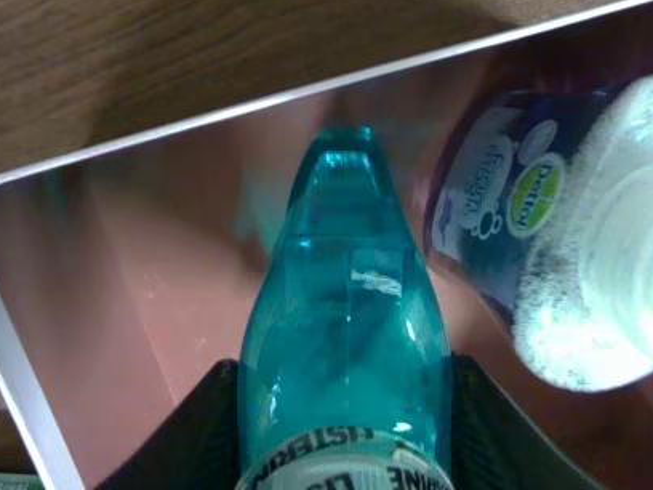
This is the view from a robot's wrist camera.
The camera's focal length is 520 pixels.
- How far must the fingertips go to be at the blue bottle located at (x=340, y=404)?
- 21mm
